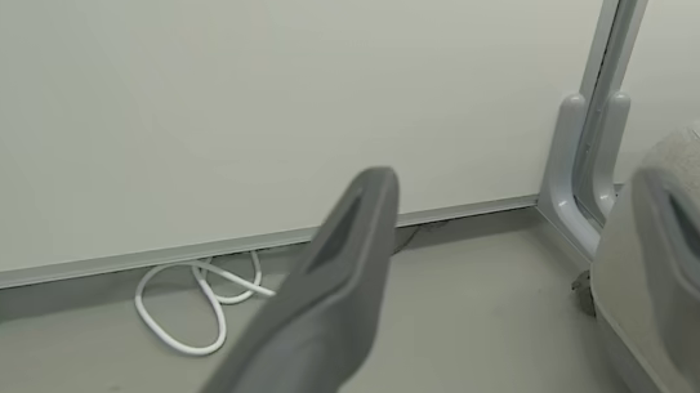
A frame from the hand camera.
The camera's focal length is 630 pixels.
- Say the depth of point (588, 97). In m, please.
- approx. 0.814 meters
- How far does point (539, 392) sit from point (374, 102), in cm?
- approx. 37.9 centimeters
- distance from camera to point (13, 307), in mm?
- approx. 813 millimeters
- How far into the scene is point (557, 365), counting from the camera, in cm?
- approx. 73.2 centimeters
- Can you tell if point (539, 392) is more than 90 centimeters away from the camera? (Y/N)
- N
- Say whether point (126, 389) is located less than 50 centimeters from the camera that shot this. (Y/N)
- N
